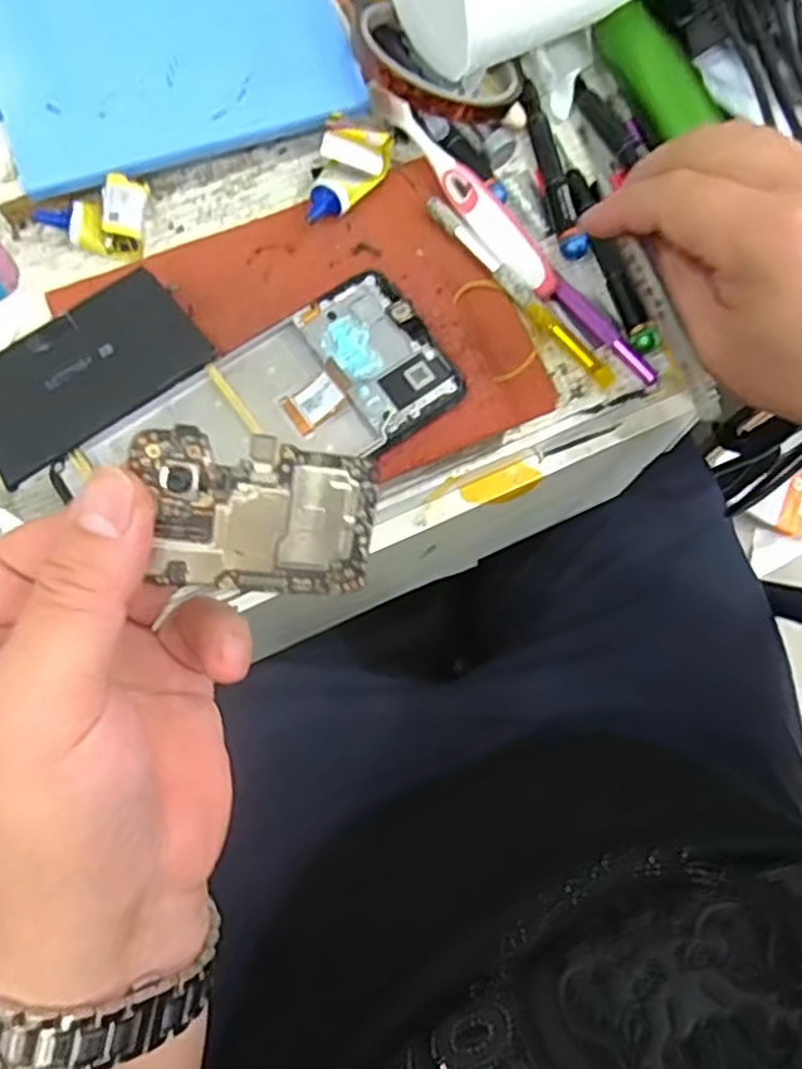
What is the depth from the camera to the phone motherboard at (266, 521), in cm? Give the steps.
Opposite edges: (126, 467), (377, 489)
True span parallel to the image plane ~ 6.9 cm
Span in the image = sqrt((377 - 126)**2 + (489 - 467)**2) = 252 px
Focal length ~ 760 px
Distance from the camera = focal length * true span / span in the image = 760 * 6.9 / 252 = 20.8 cm
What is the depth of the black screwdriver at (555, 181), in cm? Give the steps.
Opposite edges: (524, 82), (582, 257)
True span parallel to the image plane ~ 9.3 cm
Span in the image = sqrt((582 - 524)**2 + (257 - 82)**2) = 184 px
Distance from the camera = focal length * true span / span in the image = 760 * 9.3 / 184 = 38.4 cm
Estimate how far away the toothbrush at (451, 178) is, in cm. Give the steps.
Opposite edges: (370, 89), (553, 292)
True span parallel to the image plane ~ 13.2 cm
Span in the image = sqrt((553 - 370)**2 + (292 - 89)**2) = 273 px
Distance from the camera = focal length * true span / span in the image = 760 * 13.2 / 273 = 36.7 cm
